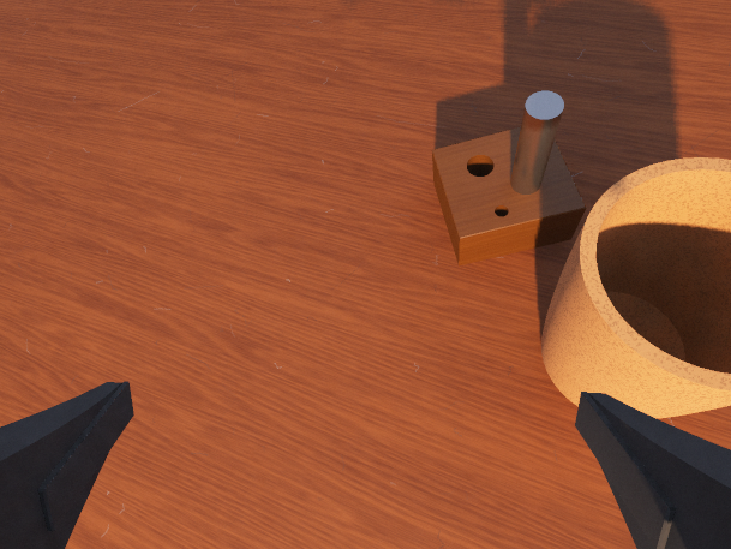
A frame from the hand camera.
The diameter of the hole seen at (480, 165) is 0.014 meters.
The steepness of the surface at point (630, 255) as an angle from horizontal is 87°.
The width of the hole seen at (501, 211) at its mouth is 0.007 meters.
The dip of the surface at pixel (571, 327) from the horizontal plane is 89°.
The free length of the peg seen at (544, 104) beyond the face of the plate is 0.057 meters.
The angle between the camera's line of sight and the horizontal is 66°.
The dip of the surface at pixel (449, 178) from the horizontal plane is 1°.
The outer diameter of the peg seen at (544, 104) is 0.015 meters.
